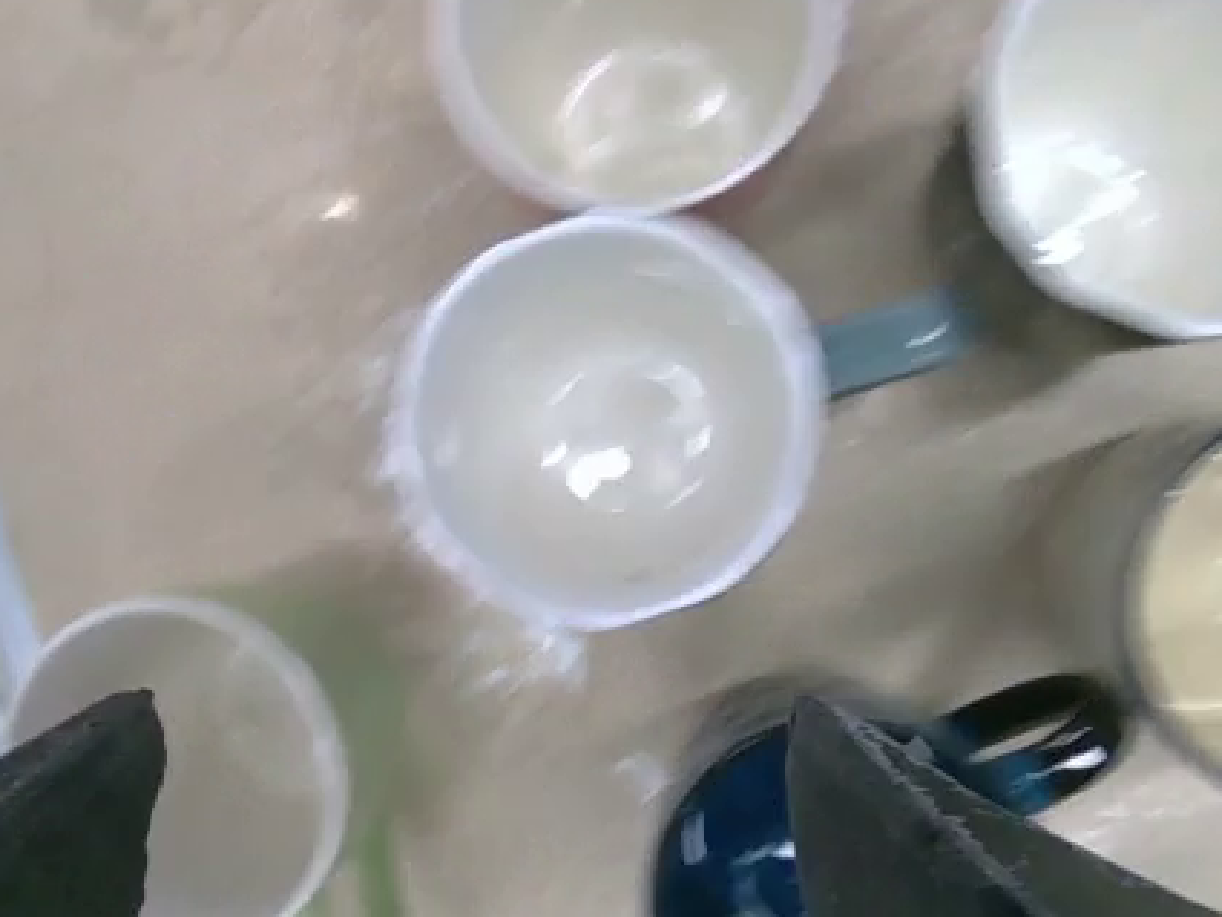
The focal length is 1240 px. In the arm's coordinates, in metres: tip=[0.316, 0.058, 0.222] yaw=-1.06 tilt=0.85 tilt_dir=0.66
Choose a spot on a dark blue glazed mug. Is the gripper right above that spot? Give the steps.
Dark blue glazed mug: pixel (728, 909)
Spot straight below the gripper: (573, 641)
Error right in the image ≈ 0.031 m
Error up in the image ≈ -0.062 m
Image right, in the arm's axes = (cos(yaw), sin(yaw)) = (cos(-1.06), sin(-1.06)) = (0.489, -0.872)
Image up, in the arm's axes = (-sin(yaw), cos(yaw)) = (0.872, 0.489)
Move = error right · image right + error up · image up = 0.031 · (0.489, -0.872) + (-0.062) · (0.872, 0.489) = (-0.039, -0.057) m
New position = tip + move = (0.316, 0.058) + (-0.039, -0.057) = (0.277, 0.001) m
Length of the move = √((-0.039)² + (-0.057)²) = 0.069 m
Lined up (within 0.02 m)? 0.069 ≥ 0.02, so no
